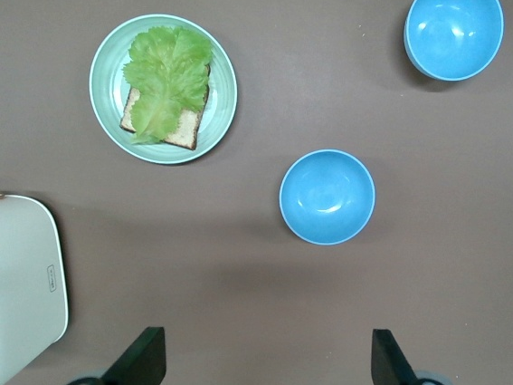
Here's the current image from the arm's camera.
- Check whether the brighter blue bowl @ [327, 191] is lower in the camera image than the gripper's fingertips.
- No
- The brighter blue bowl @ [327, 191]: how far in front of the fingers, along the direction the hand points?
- 37.1 centimetres
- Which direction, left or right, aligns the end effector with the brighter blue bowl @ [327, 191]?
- Right
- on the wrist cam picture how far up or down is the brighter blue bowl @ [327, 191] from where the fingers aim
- Up 4.9 centimetres
